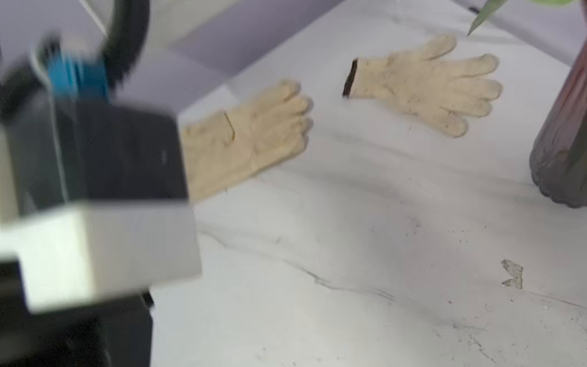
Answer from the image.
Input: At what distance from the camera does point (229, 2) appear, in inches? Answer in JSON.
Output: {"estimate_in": 21.4}
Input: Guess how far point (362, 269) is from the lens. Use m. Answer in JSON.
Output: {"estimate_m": 0.430}
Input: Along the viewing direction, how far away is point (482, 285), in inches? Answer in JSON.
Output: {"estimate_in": 14.6}
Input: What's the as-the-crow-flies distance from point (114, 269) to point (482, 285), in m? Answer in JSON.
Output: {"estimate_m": 0.371}
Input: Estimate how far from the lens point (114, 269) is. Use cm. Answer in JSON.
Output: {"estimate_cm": 9.9}
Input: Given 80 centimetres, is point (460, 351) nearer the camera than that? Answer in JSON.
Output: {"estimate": true}
